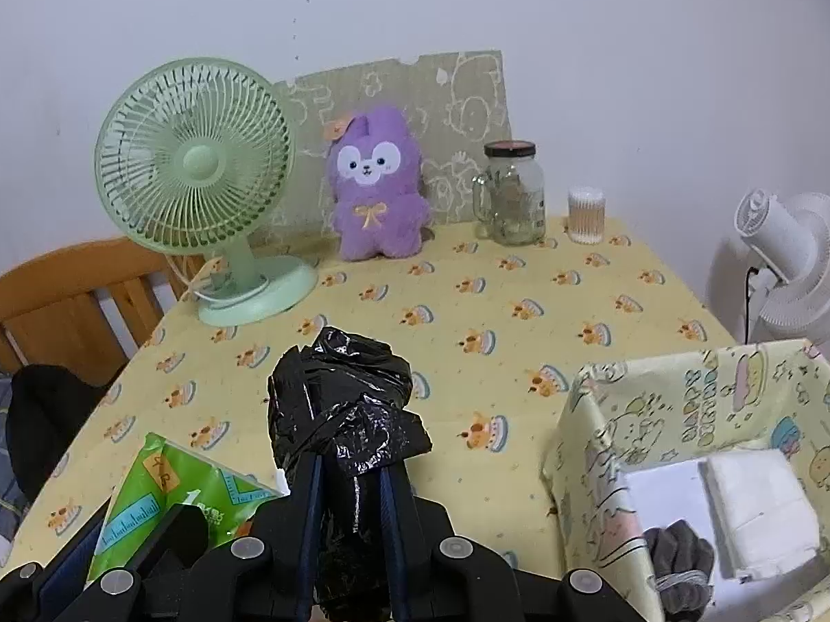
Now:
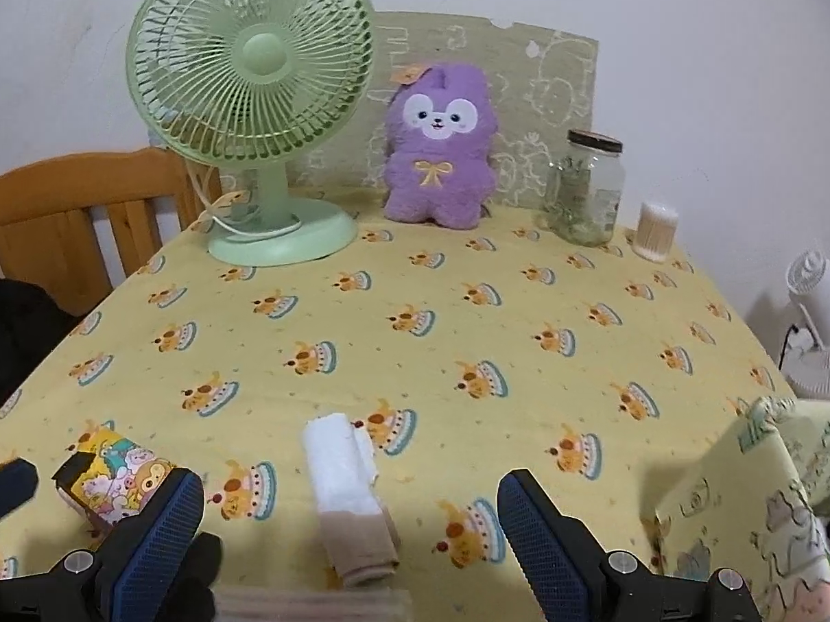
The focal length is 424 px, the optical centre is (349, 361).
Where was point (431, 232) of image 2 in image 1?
[380, 265]
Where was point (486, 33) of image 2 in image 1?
[397, 72]
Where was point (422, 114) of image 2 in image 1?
[352, 165]
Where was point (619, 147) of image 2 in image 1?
[531, 150]
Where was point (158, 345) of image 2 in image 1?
[168, 403]
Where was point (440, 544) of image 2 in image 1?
hidden
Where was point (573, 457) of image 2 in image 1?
[482, 437]
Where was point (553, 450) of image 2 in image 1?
[464, 434]
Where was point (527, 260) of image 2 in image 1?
[462, 274]
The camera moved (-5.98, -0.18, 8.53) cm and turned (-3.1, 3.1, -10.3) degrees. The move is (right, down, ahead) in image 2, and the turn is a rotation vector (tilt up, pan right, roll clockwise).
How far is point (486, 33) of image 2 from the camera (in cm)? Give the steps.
In image 1: (397, 72)
Lens distortion: too large to triangulate
Depth ≈ 40.7 cm
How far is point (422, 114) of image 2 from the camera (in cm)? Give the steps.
In image 1: (352, 165)
Lens distortion: too large to triangulate
Depth ≈ 43.5 cm
